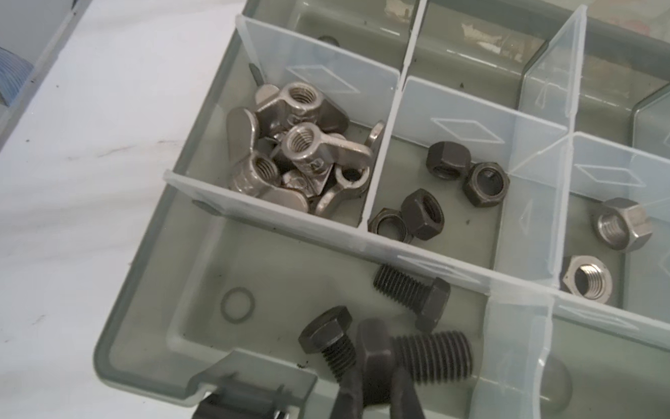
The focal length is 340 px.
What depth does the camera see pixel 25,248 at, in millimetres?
I'd estimate 184 millimetres.
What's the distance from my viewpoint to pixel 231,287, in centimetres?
Around 17.5 centimetres.
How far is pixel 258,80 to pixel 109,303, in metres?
I'd say 0.122 metres.
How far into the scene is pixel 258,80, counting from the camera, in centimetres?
It's 17.4 centimetres away.
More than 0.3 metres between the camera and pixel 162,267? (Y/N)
N
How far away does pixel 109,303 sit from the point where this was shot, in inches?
Roughly 7.0 inches.
